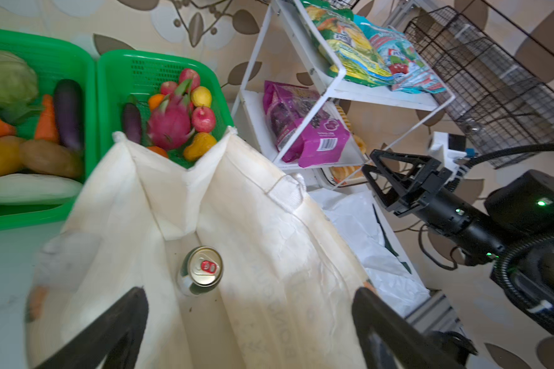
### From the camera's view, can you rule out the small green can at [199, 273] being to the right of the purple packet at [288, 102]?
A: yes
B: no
A

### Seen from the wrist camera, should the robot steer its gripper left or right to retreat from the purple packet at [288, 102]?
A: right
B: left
B

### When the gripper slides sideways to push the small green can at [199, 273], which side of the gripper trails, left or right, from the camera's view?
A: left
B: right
B

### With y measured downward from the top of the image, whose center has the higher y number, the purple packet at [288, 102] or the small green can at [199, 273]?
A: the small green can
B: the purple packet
A

